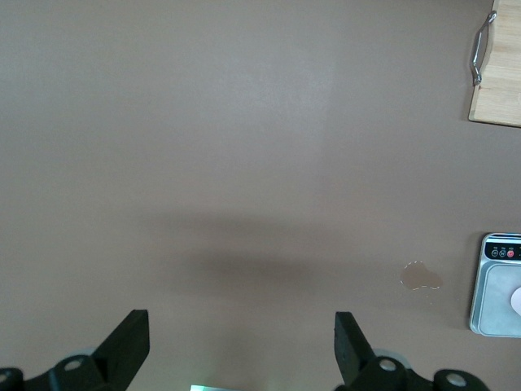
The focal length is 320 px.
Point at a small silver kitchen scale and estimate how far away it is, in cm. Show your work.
Location: (496, 303)
Opposite edges: (495, 233), (495, 336)
Size in the image = 336 − 233 = 103 px
True size ≈ 19.5 cm
Distance = focal length × true size / size in the image = 320 × 19.5 / 103 = 60.6 cm
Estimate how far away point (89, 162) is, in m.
0.576
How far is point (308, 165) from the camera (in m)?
0.574
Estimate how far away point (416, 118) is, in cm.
55.9
